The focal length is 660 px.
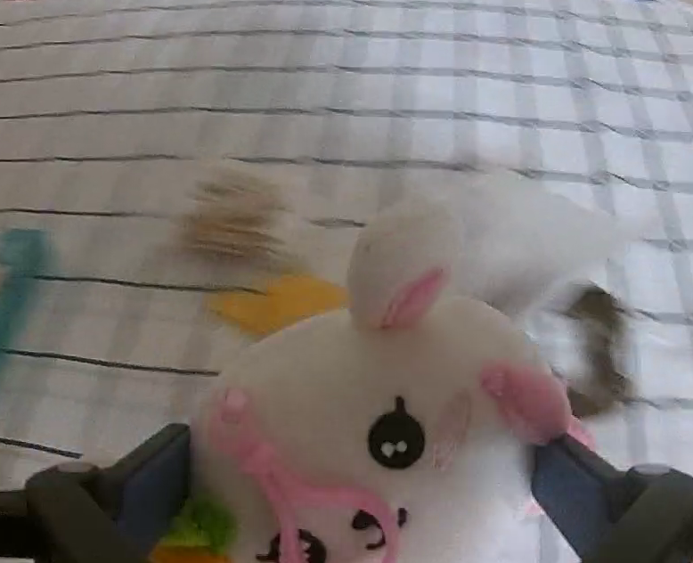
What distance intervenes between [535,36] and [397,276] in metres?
0.392

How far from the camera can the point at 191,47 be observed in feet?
1.496

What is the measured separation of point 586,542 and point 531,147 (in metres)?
0.298

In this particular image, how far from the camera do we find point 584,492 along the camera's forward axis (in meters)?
0.103

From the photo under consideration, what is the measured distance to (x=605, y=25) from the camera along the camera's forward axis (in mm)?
452

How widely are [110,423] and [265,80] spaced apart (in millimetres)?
251

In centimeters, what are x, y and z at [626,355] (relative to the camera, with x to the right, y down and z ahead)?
(12.2, 3.3, 27.2)

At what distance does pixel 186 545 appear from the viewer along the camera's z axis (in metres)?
0.115

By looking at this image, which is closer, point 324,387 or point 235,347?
point 324,387

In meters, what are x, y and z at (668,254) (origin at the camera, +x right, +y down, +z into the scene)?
(0.162, -0.014, 0.309)

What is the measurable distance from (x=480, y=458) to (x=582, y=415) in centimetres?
15.5

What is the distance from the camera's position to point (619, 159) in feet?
1.168

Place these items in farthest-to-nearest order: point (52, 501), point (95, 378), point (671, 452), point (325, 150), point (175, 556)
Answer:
point (325, 150), point (95, 378), point (671, 452), point (175, 556), point (52, 501)

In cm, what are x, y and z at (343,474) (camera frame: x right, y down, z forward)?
(-0.1, 3.5, 11.6)

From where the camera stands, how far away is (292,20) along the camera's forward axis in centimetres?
47.1

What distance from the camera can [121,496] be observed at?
0.322ft

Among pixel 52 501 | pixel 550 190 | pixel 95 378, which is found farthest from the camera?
pixel 550 190

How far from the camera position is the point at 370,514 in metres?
0.116

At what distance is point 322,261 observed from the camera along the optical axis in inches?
12.51

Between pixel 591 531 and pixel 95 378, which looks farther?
pixel 95 378

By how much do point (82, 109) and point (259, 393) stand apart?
1.214 feet

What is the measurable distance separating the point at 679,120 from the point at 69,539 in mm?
414

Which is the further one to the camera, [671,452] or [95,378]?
[95,378]
